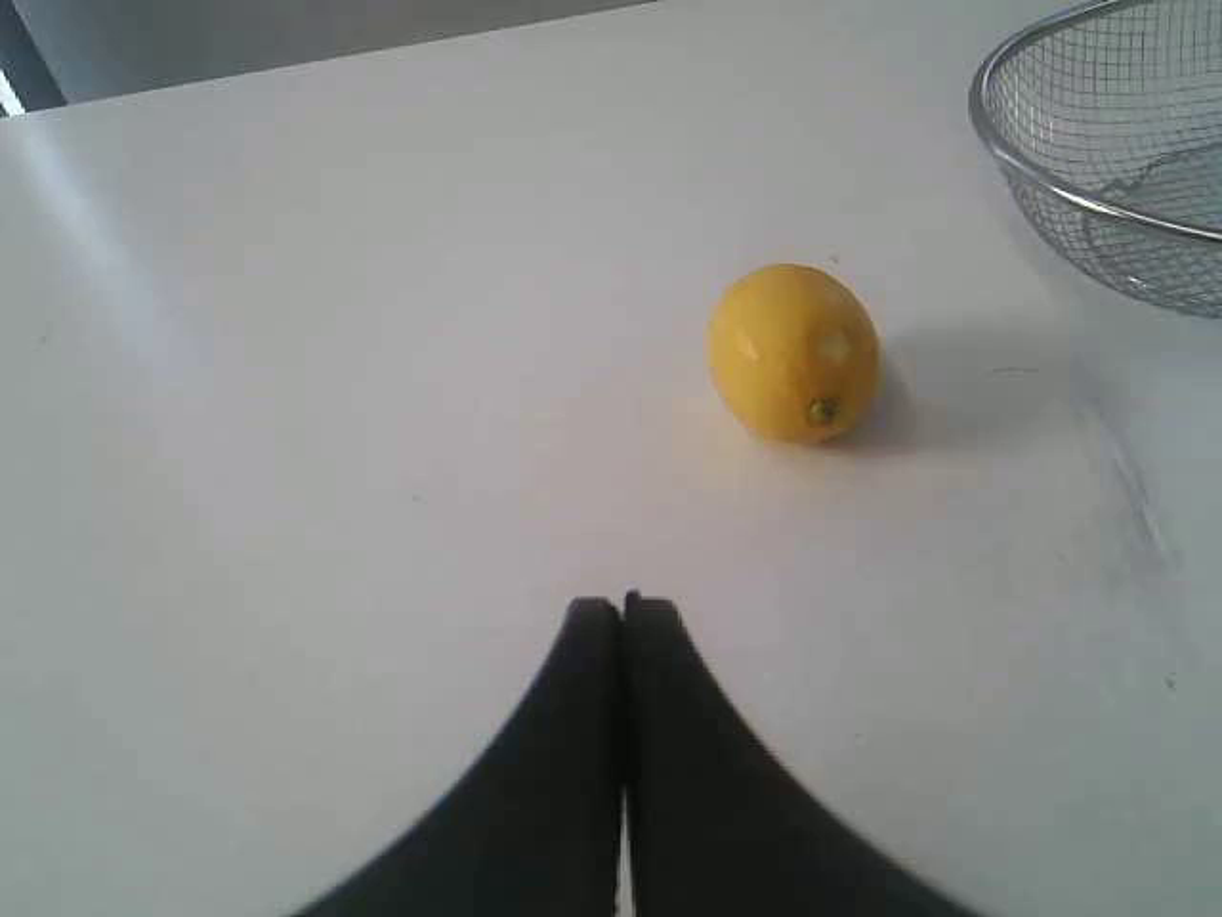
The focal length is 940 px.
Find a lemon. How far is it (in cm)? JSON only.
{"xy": [791, 335], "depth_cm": 28.4}
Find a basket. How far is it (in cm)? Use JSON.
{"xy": [1096, 106], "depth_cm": 41.0}
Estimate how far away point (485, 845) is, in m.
0.07
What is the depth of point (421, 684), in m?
0.26
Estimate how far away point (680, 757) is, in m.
0.08
